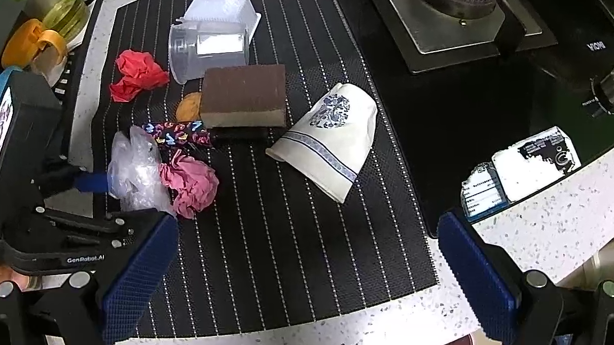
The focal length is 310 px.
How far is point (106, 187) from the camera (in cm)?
24.0
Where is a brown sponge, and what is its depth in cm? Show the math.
Pixel: (239, 97)
Endpoints: (201, 96), (284, 95)
Apparent span = √((284 − 201)² + (96 − 95)²) = 83 px
True span ≈ 6.9 cm
Distance = focal length × true span / apparent span = 310 × 6.9 / 83 = 25.8 cm
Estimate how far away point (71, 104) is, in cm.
31.9
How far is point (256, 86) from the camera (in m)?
0.251
